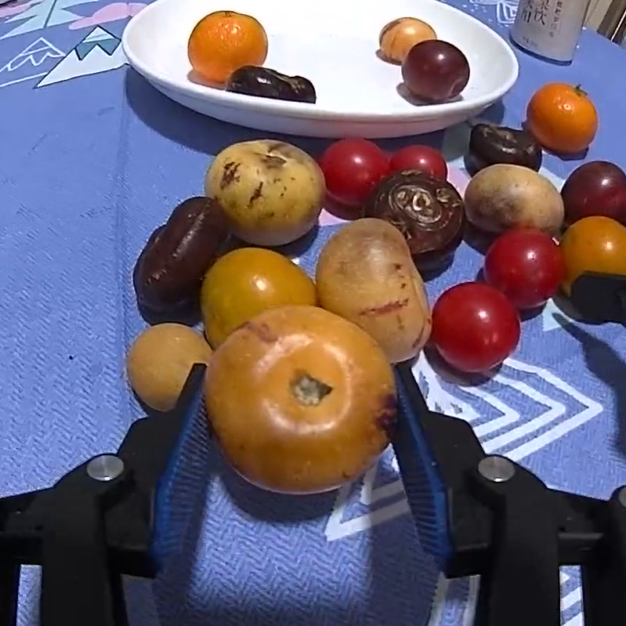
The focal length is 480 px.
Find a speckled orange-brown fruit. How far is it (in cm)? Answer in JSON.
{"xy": [299, 387], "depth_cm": 9.6}
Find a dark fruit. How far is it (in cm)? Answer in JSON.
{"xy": [434, 69], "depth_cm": 24.6}
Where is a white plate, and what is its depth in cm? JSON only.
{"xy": [321, 23], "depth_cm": 35.5}
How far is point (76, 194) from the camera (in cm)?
21.0
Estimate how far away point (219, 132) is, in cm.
24.8
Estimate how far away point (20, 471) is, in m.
0.12
